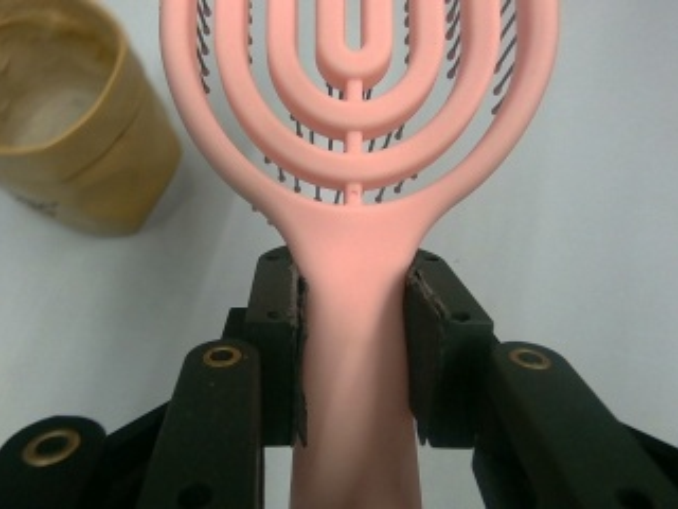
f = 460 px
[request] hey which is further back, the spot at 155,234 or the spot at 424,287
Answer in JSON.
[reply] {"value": "spot at 155,234"}
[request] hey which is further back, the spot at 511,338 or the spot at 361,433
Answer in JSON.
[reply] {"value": "spot at 511,338"}
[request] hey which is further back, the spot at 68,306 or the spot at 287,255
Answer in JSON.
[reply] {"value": "spot at 68,306"}
